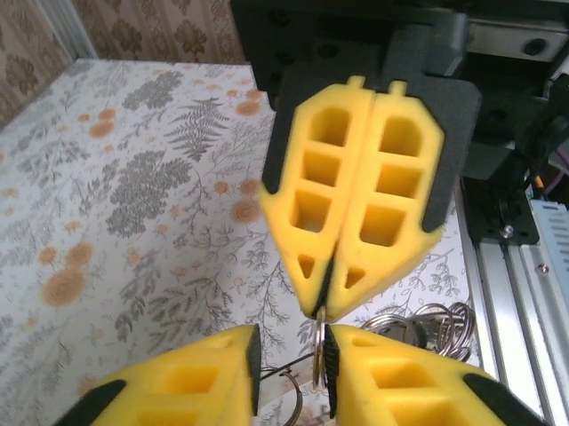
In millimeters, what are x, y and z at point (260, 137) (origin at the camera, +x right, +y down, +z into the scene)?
(-40, -115, 521)

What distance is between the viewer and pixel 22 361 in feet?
1.09

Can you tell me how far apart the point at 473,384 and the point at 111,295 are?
385 millimetres

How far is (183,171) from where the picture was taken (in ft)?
1.59

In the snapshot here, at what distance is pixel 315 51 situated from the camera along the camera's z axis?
0.329ft

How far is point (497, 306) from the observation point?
1.124 feet

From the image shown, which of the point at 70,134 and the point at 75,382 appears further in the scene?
the point at 70,134

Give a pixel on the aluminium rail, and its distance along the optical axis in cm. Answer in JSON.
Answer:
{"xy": [521, 293], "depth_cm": 35.0}

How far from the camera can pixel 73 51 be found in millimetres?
732

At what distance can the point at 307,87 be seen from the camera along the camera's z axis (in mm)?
96

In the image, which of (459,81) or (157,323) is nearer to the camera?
(459,81)

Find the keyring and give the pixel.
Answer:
[319,355]

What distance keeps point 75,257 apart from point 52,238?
5.0 cm

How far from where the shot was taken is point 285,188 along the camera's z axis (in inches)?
3.74

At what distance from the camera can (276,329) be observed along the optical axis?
0.34 m

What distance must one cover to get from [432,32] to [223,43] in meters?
0.69

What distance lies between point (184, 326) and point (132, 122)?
1.221ft

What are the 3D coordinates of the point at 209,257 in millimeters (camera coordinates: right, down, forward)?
(-89, 50, 394)

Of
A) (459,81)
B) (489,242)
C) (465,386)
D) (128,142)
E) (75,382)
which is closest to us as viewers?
(465,386)
